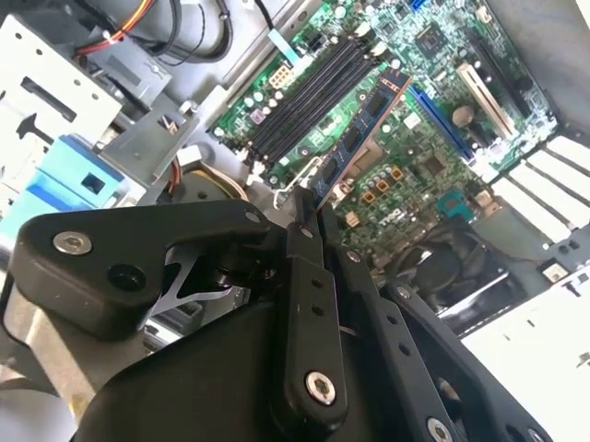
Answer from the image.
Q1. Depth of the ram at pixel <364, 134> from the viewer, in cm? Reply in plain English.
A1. From the viewpoint of this photo, the ram at pixel <364, 134> is 13.8 cm away.

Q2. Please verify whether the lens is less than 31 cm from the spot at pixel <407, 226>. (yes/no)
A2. No

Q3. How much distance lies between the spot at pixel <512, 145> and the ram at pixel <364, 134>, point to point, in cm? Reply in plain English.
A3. The real-world distance between the spot at pixel <512, 145> and the ram at pixel <364, 134> is approximately 29.4 cm.

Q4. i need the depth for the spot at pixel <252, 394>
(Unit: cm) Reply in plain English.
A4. From the viewpoint of this photo, the spot at pixel <252, 394> is 6.4 cm away.

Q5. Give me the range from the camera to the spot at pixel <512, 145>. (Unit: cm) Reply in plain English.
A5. The spot at pixel <512, 145> appears at a camera distance of 35.9 cm.

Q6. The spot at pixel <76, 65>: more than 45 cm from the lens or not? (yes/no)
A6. No

